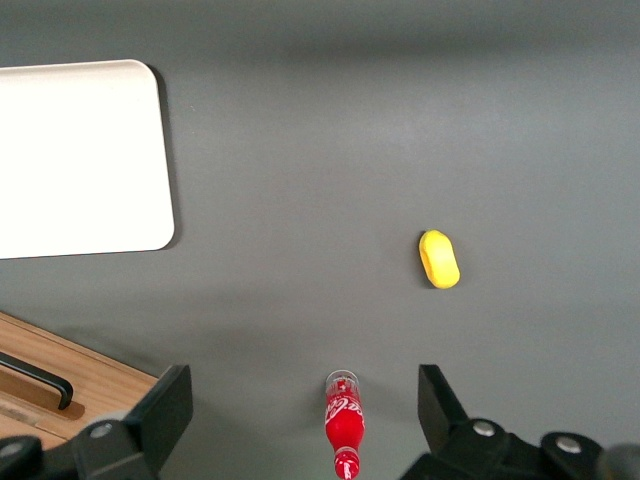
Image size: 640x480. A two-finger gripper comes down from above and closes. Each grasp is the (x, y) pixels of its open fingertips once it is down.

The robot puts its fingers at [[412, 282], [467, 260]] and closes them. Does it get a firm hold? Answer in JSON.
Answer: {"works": true}

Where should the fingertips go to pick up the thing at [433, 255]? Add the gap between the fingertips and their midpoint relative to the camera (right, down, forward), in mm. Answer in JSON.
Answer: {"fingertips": [[415, 264], [456, 252]], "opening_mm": 61, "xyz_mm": [160, 26, 556]}

